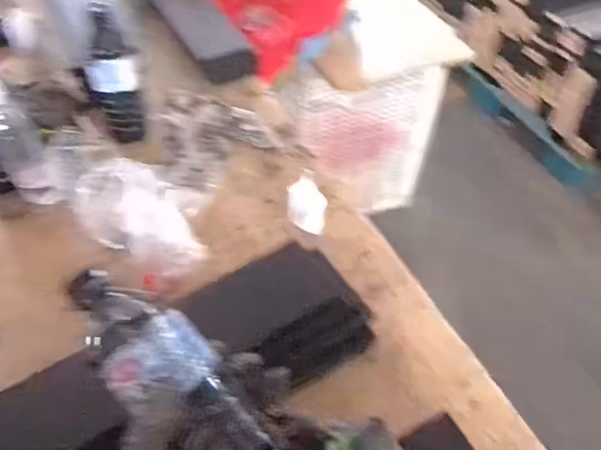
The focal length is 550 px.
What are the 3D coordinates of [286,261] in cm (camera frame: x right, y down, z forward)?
(-1.5, 3.9, 58.9)

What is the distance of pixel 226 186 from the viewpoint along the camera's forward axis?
77.5 centimetres

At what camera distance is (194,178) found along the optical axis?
0.813 m

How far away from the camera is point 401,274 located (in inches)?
27.52

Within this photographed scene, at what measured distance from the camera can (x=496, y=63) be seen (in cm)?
185.3

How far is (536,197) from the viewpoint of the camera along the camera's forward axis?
5.808 feet

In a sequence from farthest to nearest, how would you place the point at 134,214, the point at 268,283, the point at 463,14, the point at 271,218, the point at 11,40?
the point at 463,14 → the point at 11,40 → the point at 271,218 → the point at 134,214 → the point at 268,283

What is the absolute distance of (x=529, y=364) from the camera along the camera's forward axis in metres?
1.799

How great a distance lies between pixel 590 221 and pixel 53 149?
153.7 centimetres

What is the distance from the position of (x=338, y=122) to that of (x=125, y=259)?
85.5 centimetres

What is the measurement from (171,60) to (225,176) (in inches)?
10.64

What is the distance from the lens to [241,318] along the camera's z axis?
547 mm

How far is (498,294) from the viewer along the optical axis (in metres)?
1.876

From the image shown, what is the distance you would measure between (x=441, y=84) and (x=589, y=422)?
112.2 centimetres

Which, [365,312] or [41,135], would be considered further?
[41,135]

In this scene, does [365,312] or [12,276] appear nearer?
[365,312]

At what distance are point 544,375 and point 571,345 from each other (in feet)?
0.432

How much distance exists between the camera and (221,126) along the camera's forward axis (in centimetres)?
83.1

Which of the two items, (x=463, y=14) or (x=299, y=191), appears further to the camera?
(x=463, y=14)

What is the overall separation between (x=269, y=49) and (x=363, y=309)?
73.0 cm

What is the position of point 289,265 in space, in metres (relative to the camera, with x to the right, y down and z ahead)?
(-0.012, 0.044, 0.587)

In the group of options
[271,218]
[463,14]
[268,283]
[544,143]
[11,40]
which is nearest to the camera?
[268,283]

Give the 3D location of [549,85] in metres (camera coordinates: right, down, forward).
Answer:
(0.767, -0.428, 1.685)
